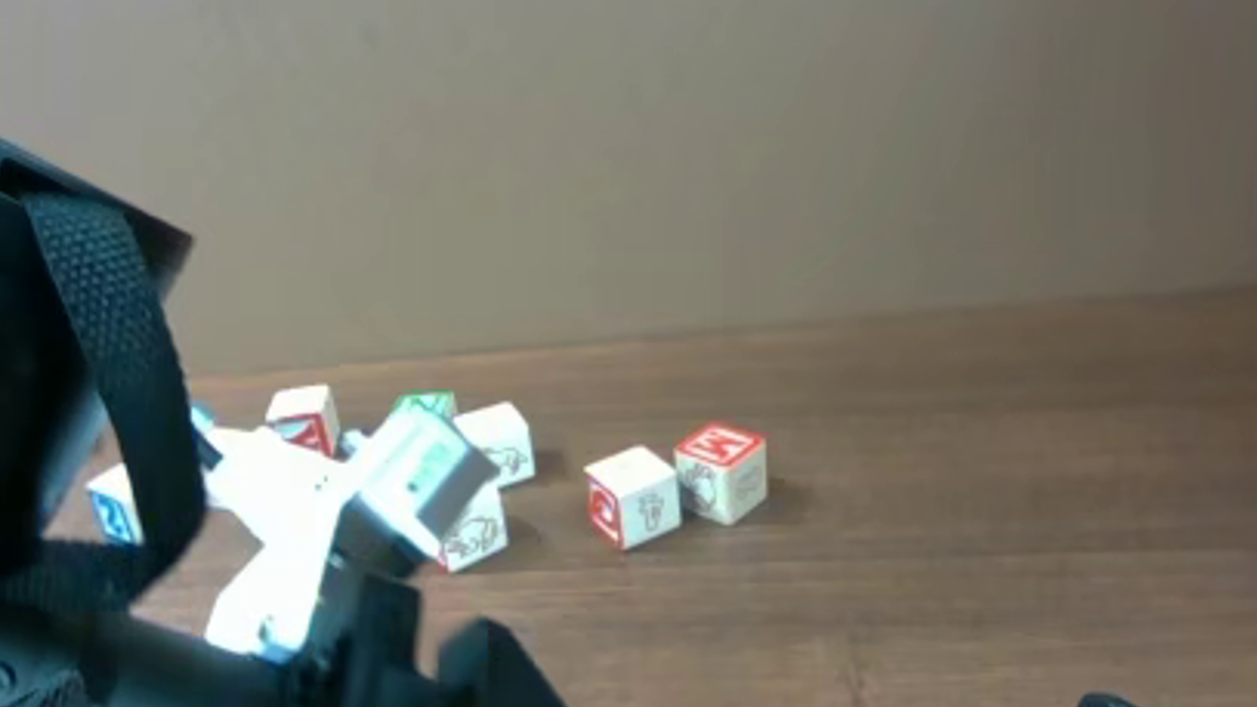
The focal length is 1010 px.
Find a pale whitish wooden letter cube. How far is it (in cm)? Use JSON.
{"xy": [631, 480], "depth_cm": 43.1}
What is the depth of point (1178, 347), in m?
0.540
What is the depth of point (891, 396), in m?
0.527
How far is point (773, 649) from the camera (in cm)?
36.8
